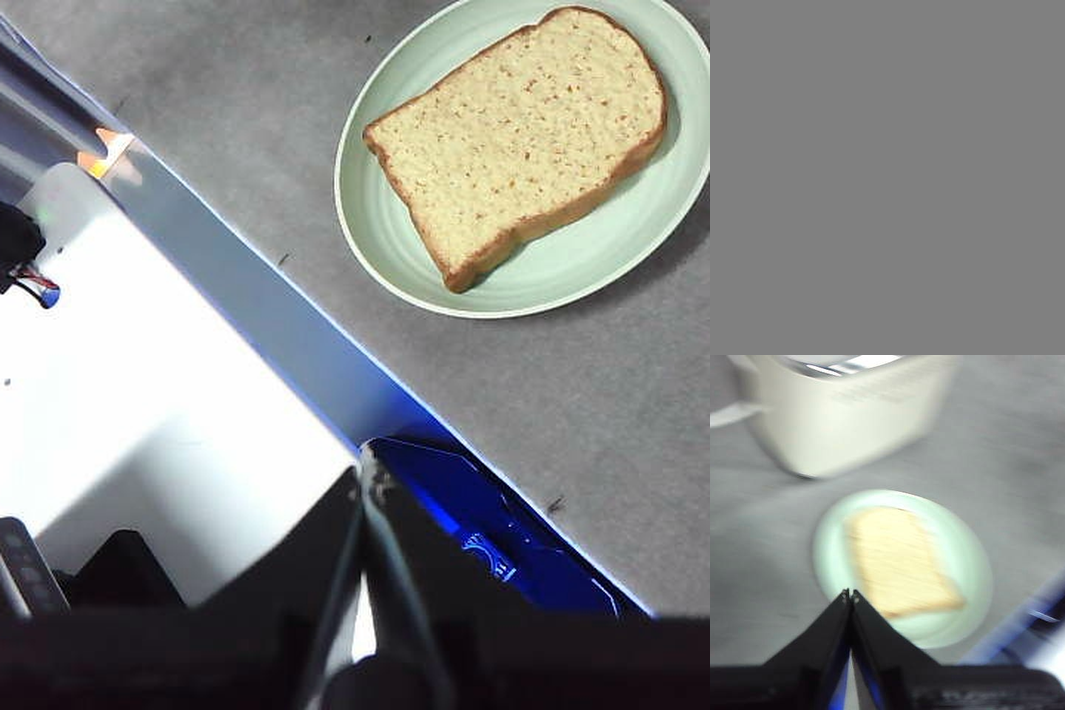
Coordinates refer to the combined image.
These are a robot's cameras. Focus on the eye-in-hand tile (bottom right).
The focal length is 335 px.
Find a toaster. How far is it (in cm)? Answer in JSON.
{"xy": [844, 406], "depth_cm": 36.0}
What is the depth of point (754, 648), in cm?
36.0
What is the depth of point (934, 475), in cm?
51.3
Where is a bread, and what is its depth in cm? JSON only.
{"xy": [900, 566], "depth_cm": 41.9}
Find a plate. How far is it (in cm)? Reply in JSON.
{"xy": [963, 555], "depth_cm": 44.2}
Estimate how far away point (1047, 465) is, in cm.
56.5
